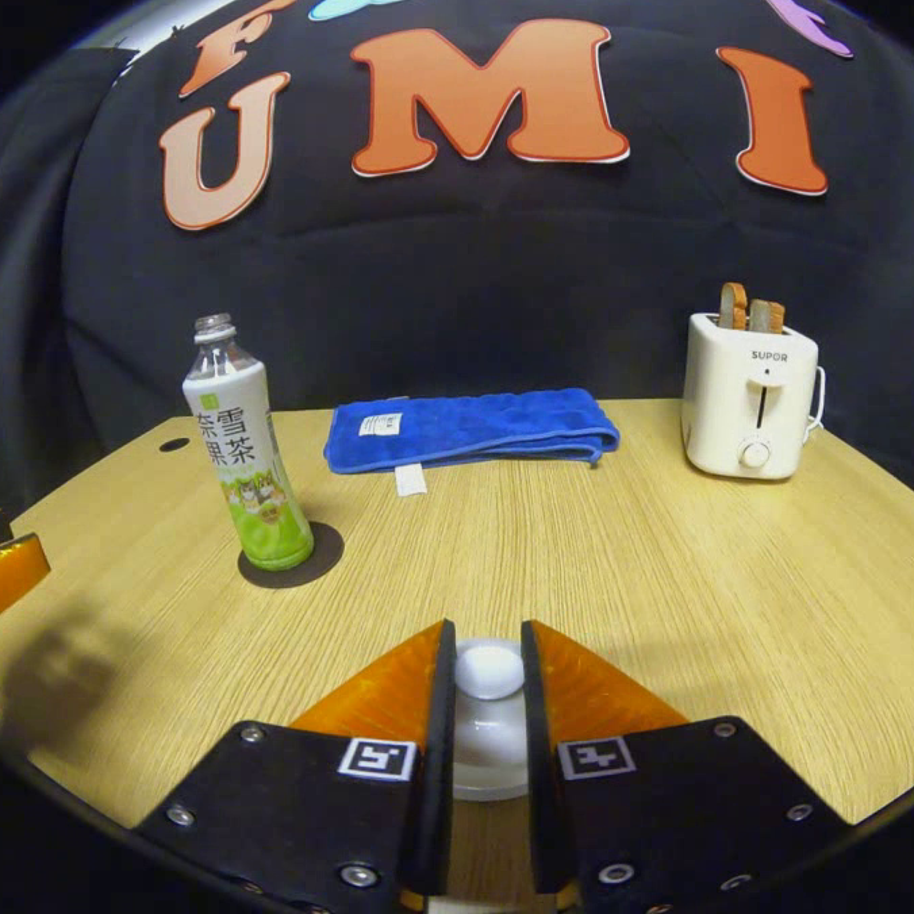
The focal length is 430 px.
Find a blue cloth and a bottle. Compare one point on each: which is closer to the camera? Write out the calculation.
Blue cloth: pixel (548, 422), depth ≈ 53.6 cm
Bottle: pixel (229, 377), depth ≈ 23.8 cm
Depths: 23.8 < 53.6
Closer to the camera: bottle
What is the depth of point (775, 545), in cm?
30.2
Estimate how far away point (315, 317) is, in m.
0.61
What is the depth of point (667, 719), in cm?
7.7
